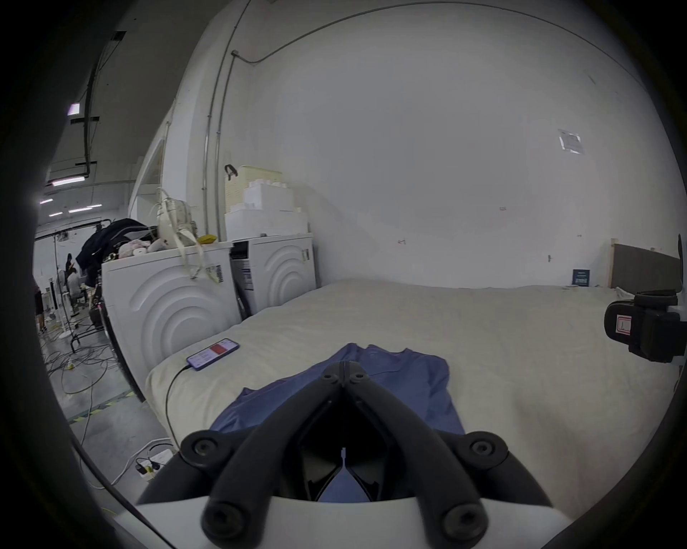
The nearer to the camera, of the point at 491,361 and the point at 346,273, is the point at 491,361.
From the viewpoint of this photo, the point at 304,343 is 58 cm away.
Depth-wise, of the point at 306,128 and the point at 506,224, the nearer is the point at 506,224.
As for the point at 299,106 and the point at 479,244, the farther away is the point at 299,106.
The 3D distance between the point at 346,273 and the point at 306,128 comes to 125 cm.
